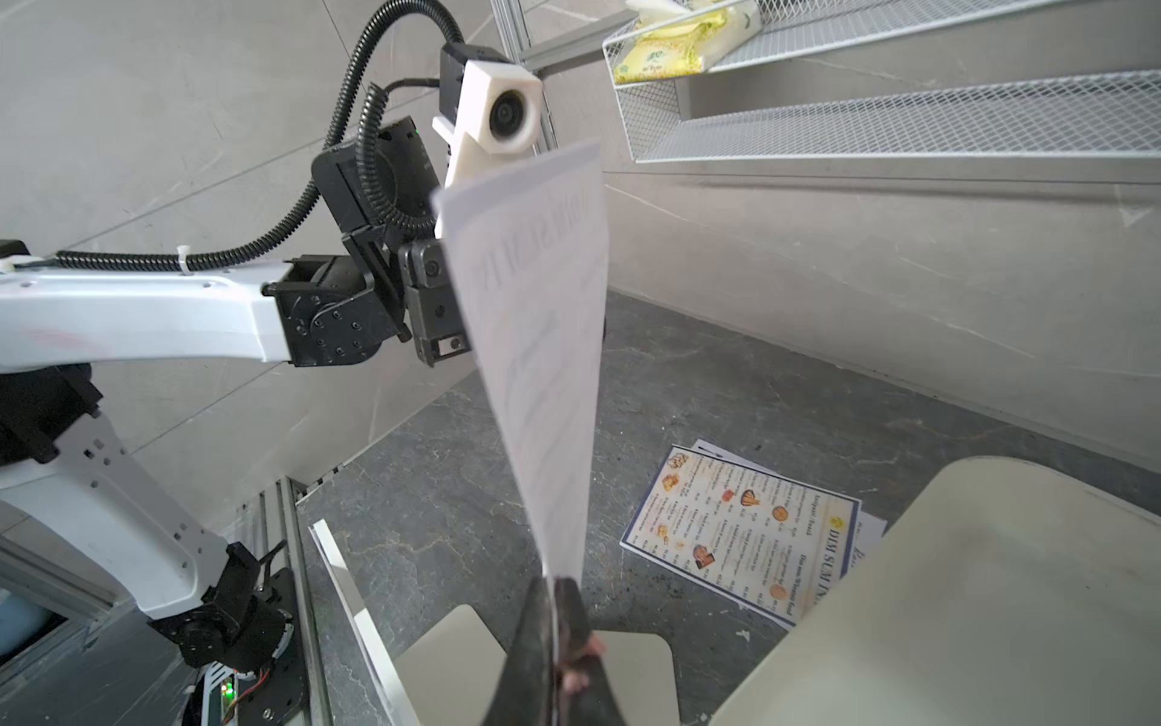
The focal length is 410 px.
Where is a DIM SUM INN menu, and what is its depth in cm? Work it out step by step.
Location: (756, 533)
Opposite edges: (717, 590), (772, 475)
Span in the image = √((772 - 717)² + (590 - 475)²) = 127 px
Physical span ≈ 14.2 cm
Depth = focal length · physical span / span in the image = 410 · 14.2 / 127 = 45.8 cm
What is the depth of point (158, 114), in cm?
53.1
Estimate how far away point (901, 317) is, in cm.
47.9
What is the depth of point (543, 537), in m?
0.08
